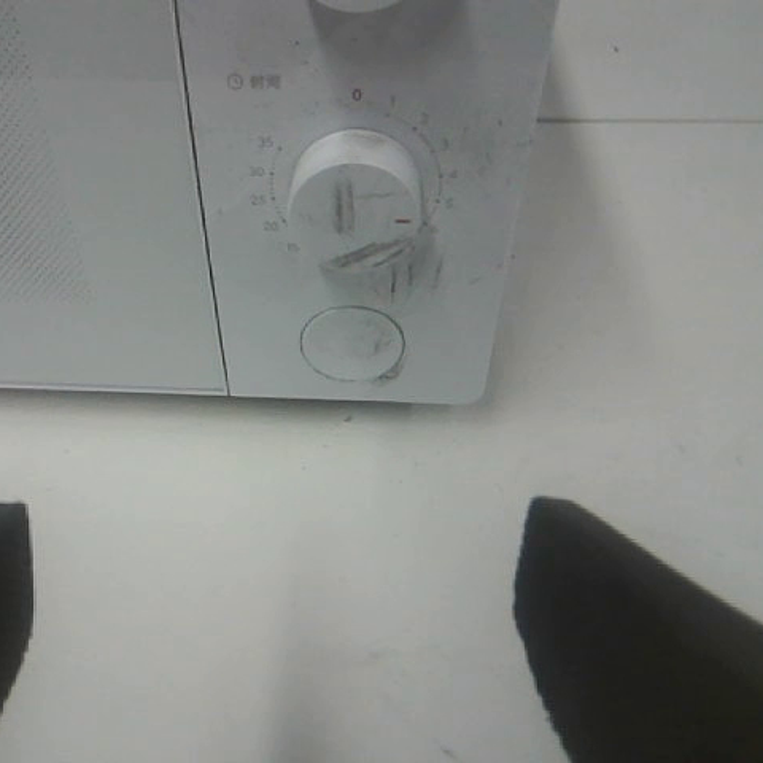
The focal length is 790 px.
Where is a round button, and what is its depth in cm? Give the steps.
Location: (347, 342)
Edges: (301, 344), (404, 344)
Size in the image = 404 - 301 = 103 px
Actual size ~ 3.5 cm
Distance from the camera = focal length * actual size / size in the image = 790 * 3.5 / 103 = 26.8 cm
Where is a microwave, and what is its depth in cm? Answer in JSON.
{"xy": [196, 197], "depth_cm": 23.7}
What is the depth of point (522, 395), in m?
0.312
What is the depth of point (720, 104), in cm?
47.5
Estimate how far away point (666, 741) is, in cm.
8.2
